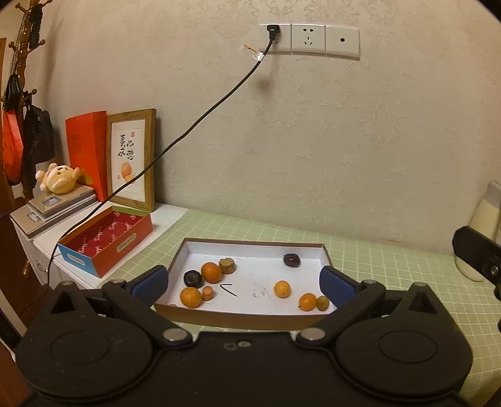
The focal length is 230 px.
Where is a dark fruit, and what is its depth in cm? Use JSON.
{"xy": [192, 277], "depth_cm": 44.6}
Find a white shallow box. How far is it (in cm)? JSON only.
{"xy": [256, 308], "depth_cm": 40.5}
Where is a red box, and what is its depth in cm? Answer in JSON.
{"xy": [98, 243], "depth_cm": 57.3}
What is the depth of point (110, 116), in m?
0.73
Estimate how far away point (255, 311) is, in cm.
39.7
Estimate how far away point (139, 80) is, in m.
0.66
